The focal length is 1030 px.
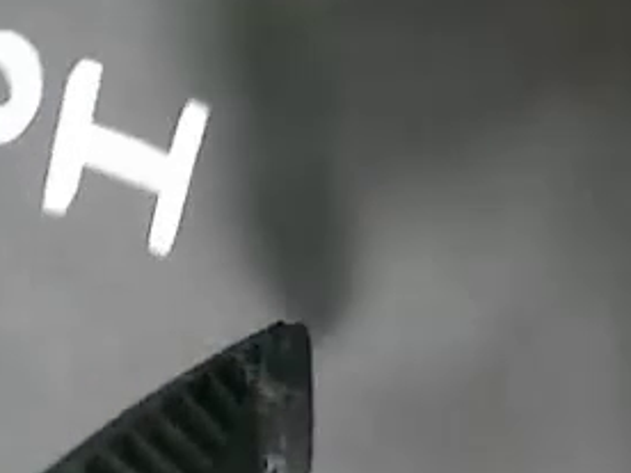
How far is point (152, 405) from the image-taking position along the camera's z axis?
0.374 feet

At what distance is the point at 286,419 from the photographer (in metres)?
0.121

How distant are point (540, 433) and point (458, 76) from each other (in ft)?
0.179

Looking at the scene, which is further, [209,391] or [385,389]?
[385,389]

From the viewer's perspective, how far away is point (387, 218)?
13.7cm

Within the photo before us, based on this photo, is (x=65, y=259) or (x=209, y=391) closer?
(x=209, y=391)

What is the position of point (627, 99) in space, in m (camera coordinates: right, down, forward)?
(0.039, -0.017, 0.127)

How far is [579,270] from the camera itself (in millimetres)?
137

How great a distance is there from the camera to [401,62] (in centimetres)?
12.8

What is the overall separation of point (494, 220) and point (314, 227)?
0.079ft

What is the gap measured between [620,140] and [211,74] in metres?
0.053

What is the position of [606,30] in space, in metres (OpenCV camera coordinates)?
(0.036, -0.025, 0.124)

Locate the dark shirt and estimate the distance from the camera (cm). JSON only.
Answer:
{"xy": [590, 99], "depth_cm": 12.7}

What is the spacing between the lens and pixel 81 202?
0.140 metres

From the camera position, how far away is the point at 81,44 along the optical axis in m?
0.132

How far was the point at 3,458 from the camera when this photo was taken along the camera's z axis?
0.159 meters

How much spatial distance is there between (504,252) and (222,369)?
41mm
